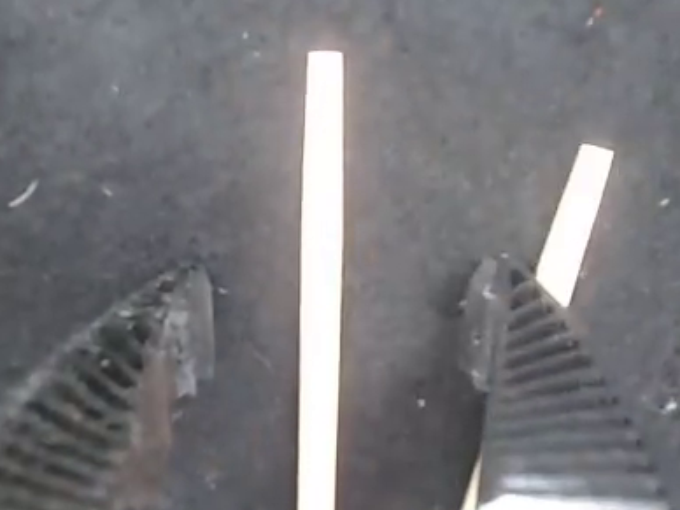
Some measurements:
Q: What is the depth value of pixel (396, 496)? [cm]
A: ~12.8cm.
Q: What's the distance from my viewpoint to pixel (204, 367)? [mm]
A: ~113mm.
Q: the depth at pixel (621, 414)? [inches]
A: ~3.6in.
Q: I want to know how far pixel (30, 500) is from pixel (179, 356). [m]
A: ~0.028m.
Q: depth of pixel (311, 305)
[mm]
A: ~113mm.
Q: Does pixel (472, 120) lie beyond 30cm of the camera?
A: No.
